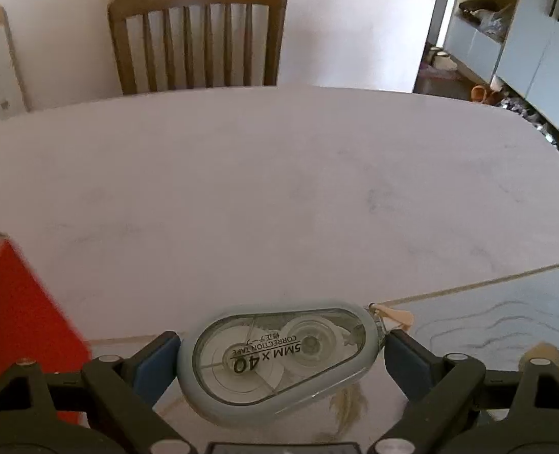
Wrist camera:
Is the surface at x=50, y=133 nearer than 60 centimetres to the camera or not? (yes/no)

yes

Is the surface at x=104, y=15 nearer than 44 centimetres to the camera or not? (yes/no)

no

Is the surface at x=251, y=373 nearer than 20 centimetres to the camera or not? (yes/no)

yes

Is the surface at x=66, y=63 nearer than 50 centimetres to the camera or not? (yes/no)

no

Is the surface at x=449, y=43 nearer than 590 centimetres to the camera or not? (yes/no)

yes

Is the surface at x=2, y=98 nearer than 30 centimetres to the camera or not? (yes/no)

no

